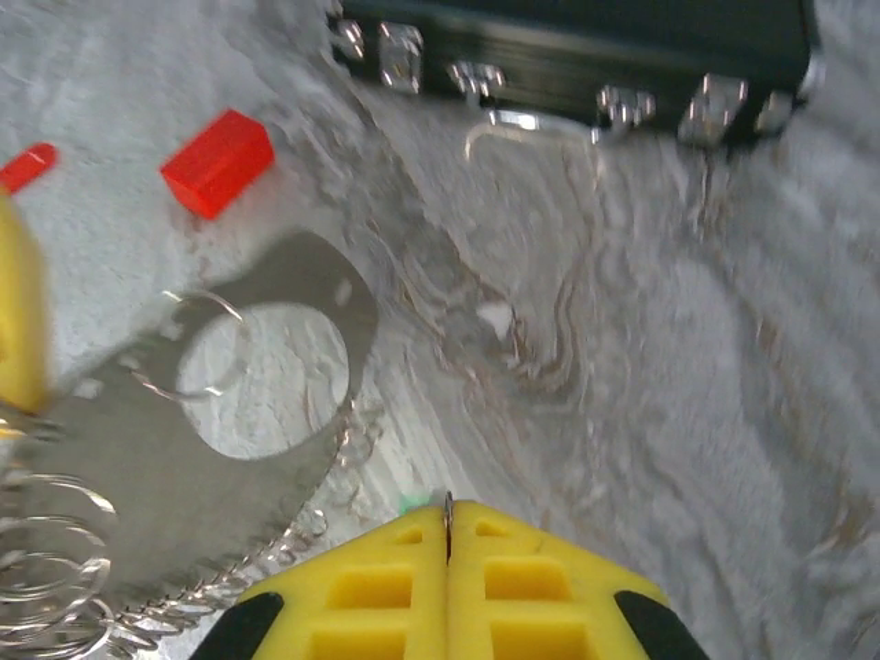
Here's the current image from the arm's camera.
1. Would a robot that believes the red-headed key at (37, 158) is further right than the red block at (222, 161) in this view be mistaken?
yes
2. If a plate must go to the right of both the red block at (222, 161) and the red-headed key at (37, 158) in the image, which one must it go beside, the red block at (222, 161) or the red-headed key at (37, 158)?
the red block
